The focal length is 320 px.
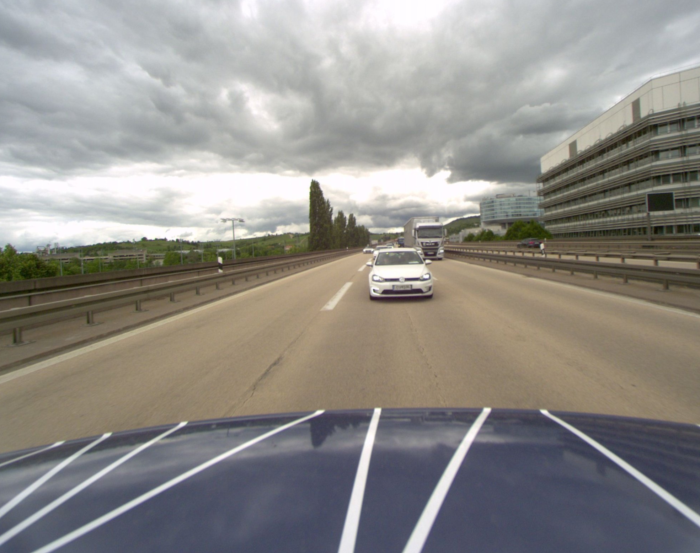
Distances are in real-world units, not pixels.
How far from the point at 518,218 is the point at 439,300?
75781 millimetres

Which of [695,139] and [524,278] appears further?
[695,139]

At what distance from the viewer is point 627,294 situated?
26.6ft

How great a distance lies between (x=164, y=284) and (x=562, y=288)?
42.8 ft

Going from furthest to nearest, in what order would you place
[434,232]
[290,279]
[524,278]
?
[434,232] > [290,279] > [524,278]

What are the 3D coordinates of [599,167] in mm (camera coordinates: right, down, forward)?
(55623, -24115, 65138)

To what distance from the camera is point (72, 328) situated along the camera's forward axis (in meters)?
7.80

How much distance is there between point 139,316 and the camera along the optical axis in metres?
8.67

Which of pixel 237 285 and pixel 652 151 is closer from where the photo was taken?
pixel 237 285

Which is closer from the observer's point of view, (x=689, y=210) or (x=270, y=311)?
(x=270, y=311)

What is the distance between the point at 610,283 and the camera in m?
9.76

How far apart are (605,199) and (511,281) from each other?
73604 mm

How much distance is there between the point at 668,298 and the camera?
716 centimetres

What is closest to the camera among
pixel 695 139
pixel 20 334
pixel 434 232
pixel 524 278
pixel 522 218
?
pixel 20 334

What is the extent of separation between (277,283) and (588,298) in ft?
40.4

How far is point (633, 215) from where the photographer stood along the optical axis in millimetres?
56018

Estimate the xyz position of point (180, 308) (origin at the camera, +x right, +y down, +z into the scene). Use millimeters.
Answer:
(-4748, 854, 9794)

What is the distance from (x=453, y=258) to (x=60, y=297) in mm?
26017

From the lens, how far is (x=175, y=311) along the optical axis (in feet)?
30.4

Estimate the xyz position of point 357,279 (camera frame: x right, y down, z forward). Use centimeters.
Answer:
(45, 10, 1585)

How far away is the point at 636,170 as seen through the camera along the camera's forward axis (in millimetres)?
53831

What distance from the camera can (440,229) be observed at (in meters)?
28.4

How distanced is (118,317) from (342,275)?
10677 millimetres
